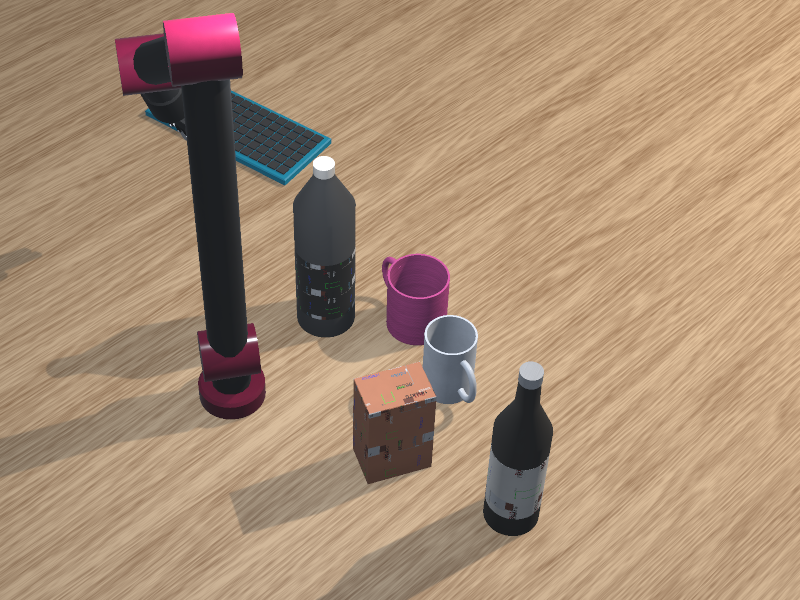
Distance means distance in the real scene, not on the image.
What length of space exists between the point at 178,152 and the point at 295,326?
441 millimetres

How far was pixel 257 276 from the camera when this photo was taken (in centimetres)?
227.9

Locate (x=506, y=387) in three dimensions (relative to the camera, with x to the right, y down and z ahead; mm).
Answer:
(155, 128, 2142)

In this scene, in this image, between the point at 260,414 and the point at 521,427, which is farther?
the point at 260,414

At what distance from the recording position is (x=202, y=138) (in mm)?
1706

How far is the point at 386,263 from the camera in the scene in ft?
7.22

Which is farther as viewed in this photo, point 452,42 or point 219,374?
point 452,42

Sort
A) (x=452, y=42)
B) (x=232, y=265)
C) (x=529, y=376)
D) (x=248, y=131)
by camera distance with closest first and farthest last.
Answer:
(x=529, y=376) → (x=232, y=265) → (x=248, y=131) → (x=452, y=42)

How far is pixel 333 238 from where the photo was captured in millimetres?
2046

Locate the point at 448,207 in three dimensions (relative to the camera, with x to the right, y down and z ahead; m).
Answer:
(0.079, -0.151, 2.394)

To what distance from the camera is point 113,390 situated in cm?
211.8

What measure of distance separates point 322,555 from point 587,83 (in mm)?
1085

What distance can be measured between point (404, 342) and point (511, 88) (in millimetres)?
631

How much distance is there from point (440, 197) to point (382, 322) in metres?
0.29

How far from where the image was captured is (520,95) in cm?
259.2

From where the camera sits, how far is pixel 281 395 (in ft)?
6.96

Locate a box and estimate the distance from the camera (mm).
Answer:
(393,422), 1935 mm

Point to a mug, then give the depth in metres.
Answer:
(448, 367), 2.057 metres

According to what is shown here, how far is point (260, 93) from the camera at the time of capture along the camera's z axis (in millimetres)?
2576
